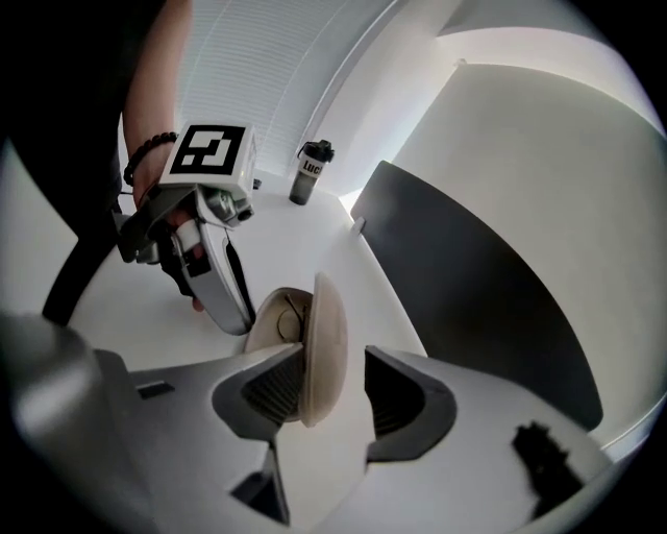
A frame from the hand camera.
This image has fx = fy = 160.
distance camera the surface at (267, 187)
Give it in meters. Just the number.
0.507
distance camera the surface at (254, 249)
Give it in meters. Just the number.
0.289
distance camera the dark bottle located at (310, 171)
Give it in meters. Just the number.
0.429
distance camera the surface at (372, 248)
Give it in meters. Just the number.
0.459
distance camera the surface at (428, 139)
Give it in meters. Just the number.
0.496
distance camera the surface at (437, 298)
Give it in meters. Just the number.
0.269
